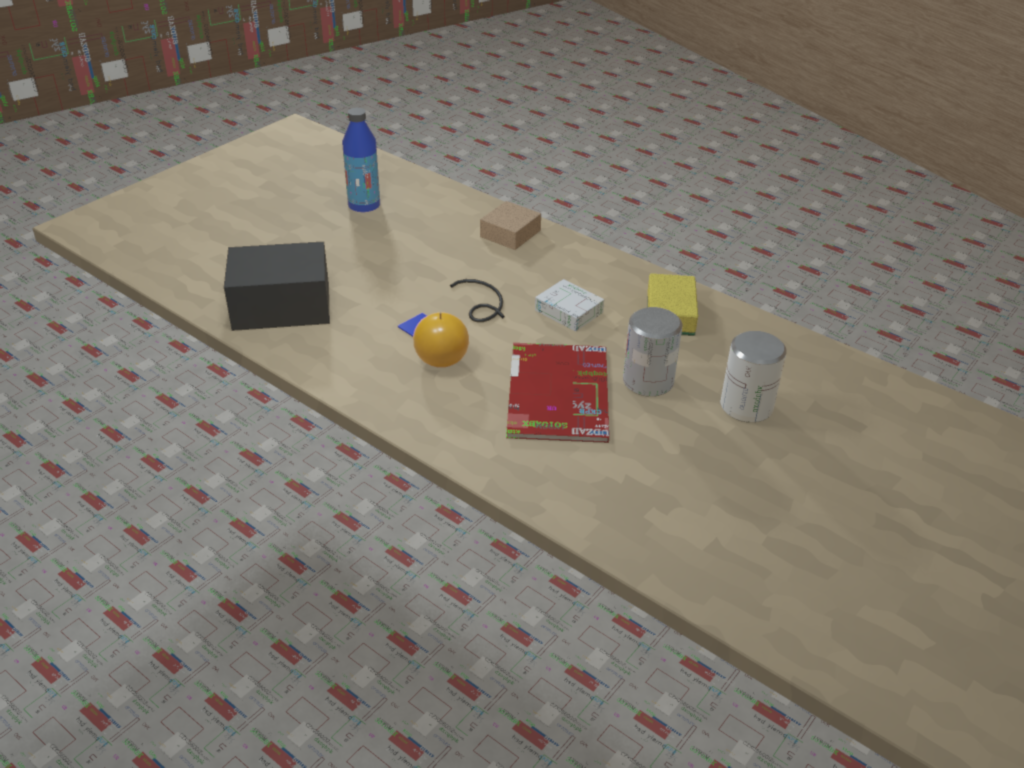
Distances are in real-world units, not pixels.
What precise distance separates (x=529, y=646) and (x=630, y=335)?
2.786ft

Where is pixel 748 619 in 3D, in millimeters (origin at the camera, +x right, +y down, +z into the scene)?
(270, 269, 1206)

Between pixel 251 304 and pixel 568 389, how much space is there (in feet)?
1.629

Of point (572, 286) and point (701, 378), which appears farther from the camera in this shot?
point (572, 286)

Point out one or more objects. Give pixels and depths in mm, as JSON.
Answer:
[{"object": "sponge", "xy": [675, 298], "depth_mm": 1638}, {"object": "can", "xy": [753, 376], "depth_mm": 1416}]

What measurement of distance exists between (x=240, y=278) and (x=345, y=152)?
1.217 ft

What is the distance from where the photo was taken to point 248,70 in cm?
420.4

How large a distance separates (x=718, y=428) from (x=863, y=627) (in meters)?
0.356

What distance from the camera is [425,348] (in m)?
1.512

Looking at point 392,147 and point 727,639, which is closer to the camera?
point 727,639

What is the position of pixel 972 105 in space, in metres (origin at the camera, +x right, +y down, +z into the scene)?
(1.488, -0.900, 3.418)

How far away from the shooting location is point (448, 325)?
1.513 metres

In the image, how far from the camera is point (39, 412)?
2.586m

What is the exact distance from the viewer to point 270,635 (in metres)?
2.082

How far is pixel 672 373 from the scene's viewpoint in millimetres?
1497

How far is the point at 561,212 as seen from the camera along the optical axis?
11.090ft

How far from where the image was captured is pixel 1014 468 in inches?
55.45
